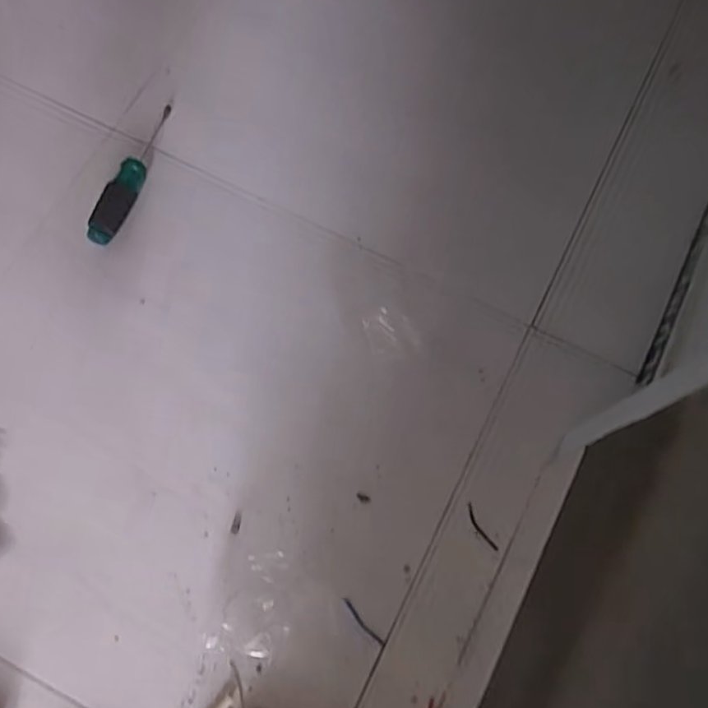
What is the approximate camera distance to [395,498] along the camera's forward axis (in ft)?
1.95

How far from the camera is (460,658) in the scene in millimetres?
555

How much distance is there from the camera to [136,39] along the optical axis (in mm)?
898

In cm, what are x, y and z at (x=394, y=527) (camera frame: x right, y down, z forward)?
(3.7, 15.9, 58.4)

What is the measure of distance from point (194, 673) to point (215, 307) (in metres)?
0.34

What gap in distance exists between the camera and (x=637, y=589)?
0.31 metres

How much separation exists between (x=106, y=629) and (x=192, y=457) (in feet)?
0.54

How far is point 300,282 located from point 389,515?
244 mm

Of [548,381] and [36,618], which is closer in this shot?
[36,618]

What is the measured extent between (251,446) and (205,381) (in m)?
0.08

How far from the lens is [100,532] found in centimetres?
56.5

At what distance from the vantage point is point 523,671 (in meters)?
0.42

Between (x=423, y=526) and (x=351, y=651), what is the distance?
0.13 m

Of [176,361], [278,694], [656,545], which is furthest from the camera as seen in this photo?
[176,361]

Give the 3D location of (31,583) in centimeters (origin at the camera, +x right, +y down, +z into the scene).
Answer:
(-28.2, 20.0, 54.7)

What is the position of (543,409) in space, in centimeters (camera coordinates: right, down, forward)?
(18.5, 5.5, 63.8)

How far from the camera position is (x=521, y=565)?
22.26 inches

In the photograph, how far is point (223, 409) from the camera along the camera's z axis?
2.007 ft

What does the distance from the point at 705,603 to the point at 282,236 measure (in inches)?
20.26

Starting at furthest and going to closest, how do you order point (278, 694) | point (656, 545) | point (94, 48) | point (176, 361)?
point (94, 48) > point (176, 361) > point (278, 694) > point (656, 545)

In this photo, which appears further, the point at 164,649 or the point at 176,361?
the point at 176,361

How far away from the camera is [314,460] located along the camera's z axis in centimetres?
60.1
